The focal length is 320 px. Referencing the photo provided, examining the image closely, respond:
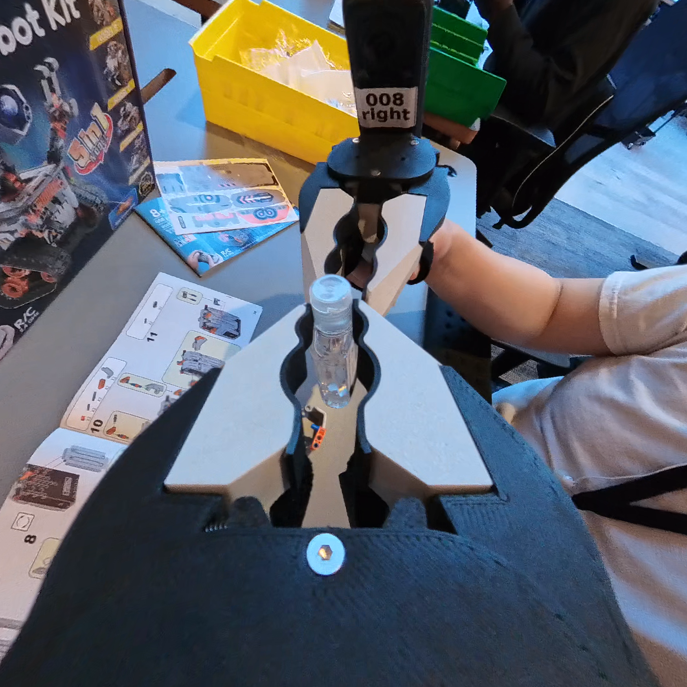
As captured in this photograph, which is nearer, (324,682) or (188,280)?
(324,682)

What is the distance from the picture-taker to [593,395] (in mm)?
356

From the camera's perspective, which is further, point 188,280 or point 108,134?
point 188,280

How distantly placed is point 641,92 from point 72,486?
1.55 metres

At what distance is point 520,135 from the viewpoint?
896 mm

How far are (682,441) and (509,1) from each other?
1.06 meters

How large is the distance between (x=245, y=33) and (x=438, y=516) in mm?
752

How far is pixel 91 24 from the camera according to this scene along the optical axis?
228 millimetres

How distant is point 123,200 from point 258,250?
15.9 centimetres

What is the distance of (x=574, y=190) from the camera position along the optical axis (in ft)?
7.75

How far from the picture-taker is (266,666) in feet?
0.13

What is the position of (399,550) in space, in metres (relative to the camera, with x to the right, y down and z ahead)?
(0.009, 0.033, 0.052)

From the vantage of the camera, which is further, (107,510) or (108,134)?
(108,134)

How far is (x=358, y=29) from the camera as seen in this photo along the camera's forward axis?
0.16 meters

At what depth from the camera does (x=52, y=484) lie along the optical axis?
0.25 meters

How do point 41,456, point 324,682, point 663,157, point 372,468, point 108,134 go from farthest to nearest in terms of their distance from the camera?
point 663,157, point 108,134, point 41,456, point 372,468, point 324,682

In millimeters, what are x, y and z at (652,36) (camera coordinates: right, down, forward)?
(955, -957, 979)

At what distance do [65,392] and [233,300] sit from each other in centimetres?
18.3

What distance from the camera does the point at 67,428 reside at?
276mm

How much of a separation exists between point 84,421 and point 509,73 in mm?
1175

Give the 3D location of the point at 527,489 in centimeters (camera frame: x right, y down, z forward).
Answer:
(3.6, 2.9, 6.5)

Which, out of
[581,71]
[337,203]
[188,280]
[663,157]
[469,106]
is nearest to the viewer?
[337,203]

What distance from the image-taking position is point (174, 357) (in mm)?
328
